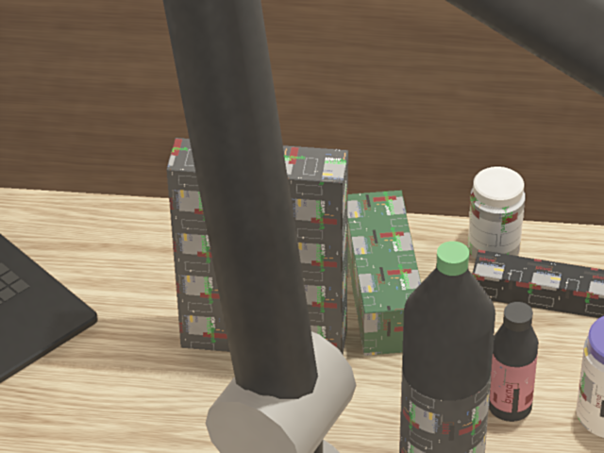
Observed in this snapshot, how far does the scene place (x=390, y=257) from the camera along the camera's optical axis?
2.148 m

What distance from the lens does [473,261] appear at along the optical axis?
2239 millimetres

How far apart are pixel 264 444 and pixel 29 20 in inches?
36.06

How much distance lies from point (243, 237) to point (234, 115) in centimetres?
13.2

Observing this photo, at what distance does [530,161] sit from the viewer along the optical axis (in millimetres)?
2618

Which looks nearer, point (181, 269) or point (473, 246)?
point (181, 269)

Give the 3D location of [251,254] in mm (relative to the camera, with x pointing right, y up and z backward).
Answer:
(-45, -25, -1710)

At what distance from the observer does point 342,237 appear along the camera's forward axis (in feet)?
6.556

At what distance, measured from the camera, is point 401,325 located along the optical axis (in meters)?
2.103

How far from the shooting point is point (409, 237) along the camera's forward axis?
217.2 cm

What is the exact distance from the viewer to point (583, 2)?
137.7 cm

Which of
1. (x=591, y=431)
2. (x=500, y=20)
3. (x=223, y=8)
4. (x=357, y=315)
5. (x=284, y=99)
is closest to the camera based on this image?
(x=500, y=20)

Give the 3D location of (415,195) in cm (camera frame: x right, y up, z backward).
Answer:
(15.8, 4.3, -268.2)

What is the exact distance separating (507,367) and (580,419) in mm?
108

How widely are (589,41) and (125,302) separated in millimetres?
939

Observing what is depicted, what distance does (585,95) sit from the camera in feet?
8.307

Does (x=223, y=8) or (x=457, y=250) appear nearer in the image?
(x=223, y=8)

